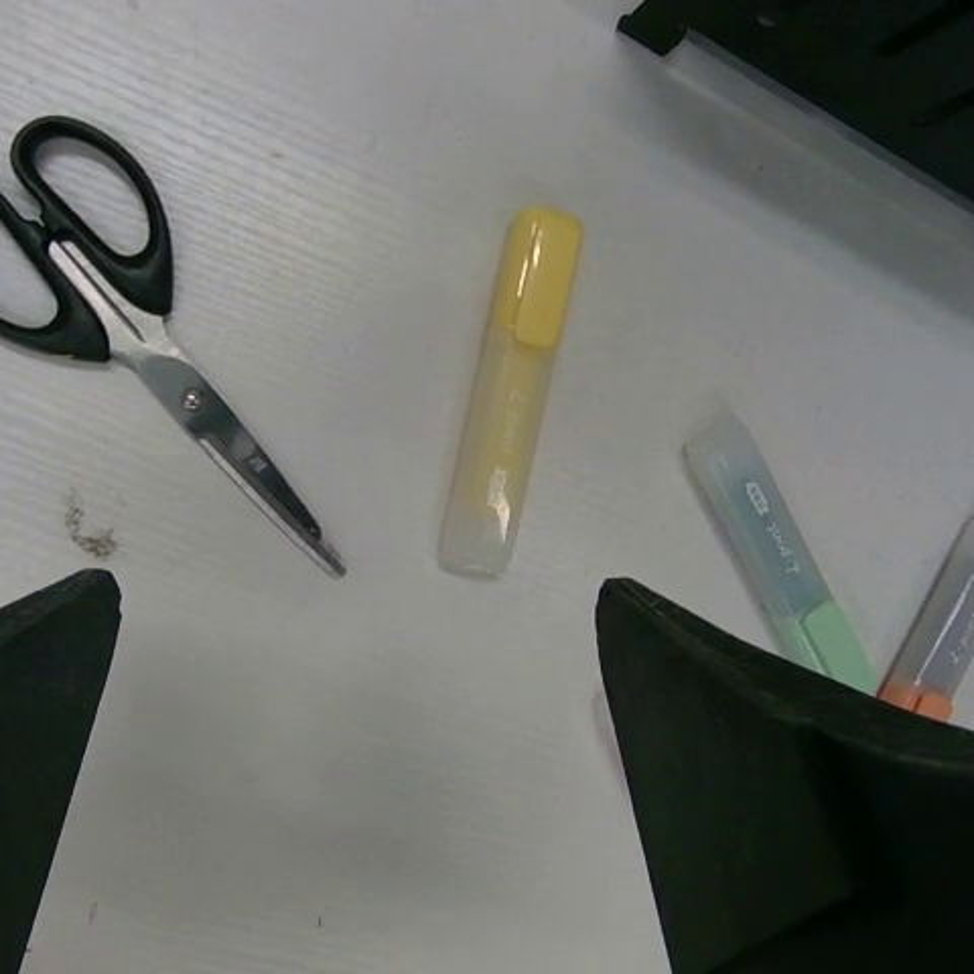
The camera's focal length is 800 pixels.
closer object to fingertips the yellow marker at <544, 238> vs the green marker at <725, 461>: the yellow marker
